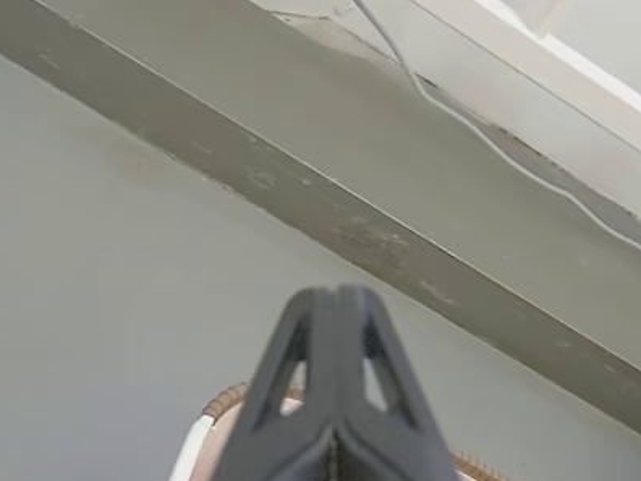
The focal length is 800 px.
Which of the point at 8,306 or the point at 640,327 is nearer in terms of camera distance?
the point at 8,306

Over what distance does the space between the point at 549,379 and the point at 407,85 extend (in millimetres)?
406

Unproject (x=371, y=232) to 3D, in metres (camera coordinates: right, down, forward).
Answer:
(0.052, -0.009, 0.801)

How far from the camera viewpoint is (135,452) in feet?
1.856

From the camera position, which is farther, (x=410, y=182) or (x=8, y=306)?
(x=410, y=182)

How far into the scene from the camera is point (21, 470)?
51.6 cm

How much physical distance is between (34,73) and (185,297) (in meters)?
0.285

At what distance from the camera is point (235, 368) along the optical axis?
0.659 metres

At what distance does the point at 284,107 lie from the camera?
0.828 meters

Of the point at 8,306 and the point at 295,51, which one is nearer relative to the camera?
the point at 8,306

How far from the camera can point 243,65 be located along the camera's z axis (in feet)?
2.770

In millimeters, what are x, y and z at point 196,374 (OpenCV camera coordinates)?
(-100, 109, 636)

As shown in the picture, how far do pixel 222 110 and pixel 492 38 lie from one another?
279mm

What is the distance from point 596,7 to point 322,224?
468mm

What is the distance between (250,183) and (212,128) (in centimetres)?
6.8

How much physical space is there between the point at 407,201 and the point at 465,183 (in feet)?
0.393

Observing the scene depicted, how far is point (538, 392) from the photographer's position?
835 millimetres

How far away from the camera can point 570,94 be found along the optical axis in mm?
811

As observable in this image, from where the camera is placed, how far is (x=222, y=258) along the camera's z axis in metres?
0.740

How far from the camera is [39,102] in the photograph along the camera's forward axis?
0.759 meters

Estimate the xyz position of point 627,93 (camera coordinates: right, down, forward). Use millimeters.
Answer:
(316, -152, 820)
